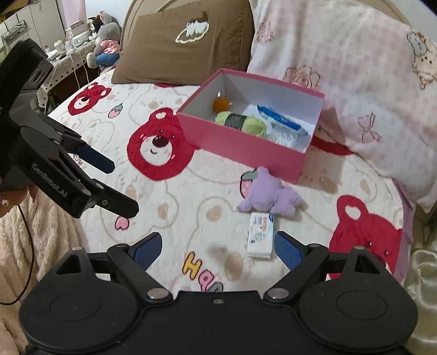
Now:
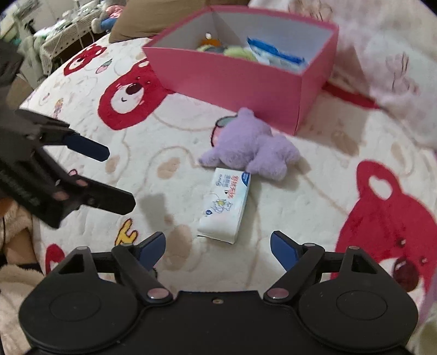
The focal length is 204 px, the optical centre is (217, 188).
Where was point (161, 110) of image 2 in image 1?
[194, 165]
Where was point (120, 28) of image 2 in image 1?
[125, 72]
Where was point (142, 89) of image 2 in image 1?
[169, 143]
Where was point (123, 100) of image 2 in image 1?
[153, 152]
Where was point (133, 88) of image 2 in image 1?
[160, 141]
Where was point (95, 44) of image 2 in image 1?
[95, 82]
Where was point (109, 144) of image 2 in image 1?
[152, 192]
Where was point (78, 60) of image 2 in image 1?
[82, 99]
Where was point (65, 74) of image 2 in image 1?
[72, 113]
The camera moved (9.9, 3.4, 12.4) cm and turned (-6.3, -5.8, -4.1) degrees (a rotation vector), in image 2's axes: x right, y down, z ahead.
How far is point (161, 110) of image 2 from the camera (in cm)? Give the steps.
Match in image 1: (194, 165)
Lens distortion: too large to triangulate
Estimated depth: about 33.7 cm
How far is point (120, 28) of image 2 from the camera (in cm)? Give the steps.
Match in image 1: (125, 72)
Lens distortion: too large to triangulate
Estimated depth: about 55.5 cm
